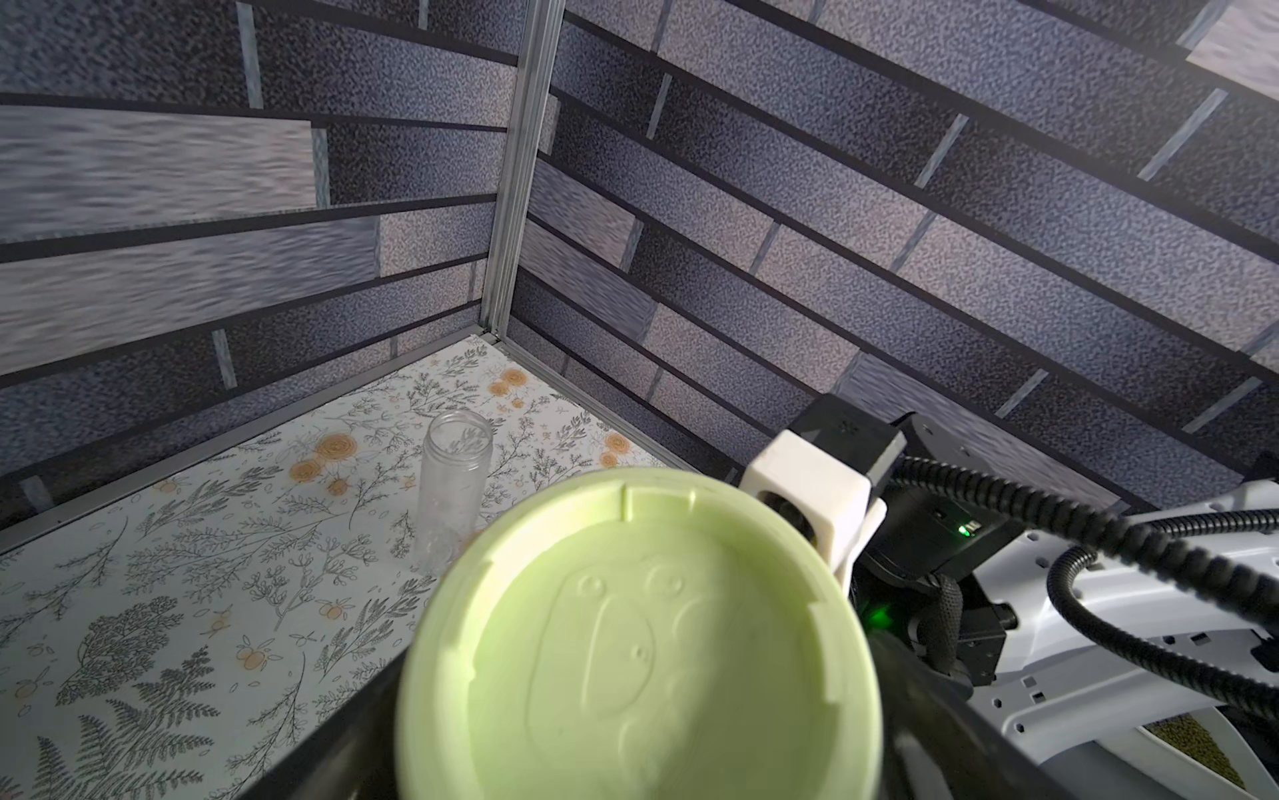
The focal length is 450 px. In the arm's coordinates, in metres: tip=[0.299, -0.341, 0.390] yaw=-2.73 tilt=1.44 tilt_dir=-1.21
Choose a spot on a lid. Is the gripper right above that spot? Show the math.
Lid: pixel (643, 645)
Spot straight below the gripper: (646, 651)
Error right in the picture ≈ -0.005 m
Error up in the picture ≈ -0.007 m
Picture right, in the arm's axes = (cos(yaw), sin(yaw)) = (cos(-2.73), sin(-2.73)) = (-0.916, -0.400)
Picture up, in the arm's axes = (-sin(yaw), cos(yaw)) = (0.400, -0.916)
Move = error right × picture right + error up × picture up = -0.005 × (-0.916, -0.400) + (-0.007) × (0.400, -0.916) = (0.002, 0.008) m
Goal = tip + move = (0.299, -0.341) + (0.002, 0.008) = (0.301, -0.333) m
Length of the move = √(0.002² + 0.008²) = 0.008 m
Lined up (within 0.02 m)? 0.008 < 0.02, so yes
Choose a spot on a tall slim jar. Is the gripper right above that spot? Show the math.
Tall slim jar: pixel (453, 484)
Spot straight below the gripper: (646, 651)
Error right in the picture ≈ -0.098 m
Error up in the picture ≈ 0.227 m
Picture right, in the arm's axes = (cos(yaw), sin(yaw)) = (cos(-2.73), sin(-2.73)) = (-0.916, -0.400)
Picture up, in the arm's axes = (-sin(yaw), cos(yaw)) = (0.400, -0.916)
Move = error right × picture right + error up × picture up = -0.098 × (-0.916, -0.400) + 0.227 × (0.400, -0.916) = (0.181, -0.169) m
Goal = tip + move = (0.299, -0.341) + (0.181, -0.169) = (0.480, -0.510) m
Length of the move = √(0.181² + (-0.169)²) = 0.248 m
Lined up (within 0.02 m)? 0.248 ≥ 0.02, so no
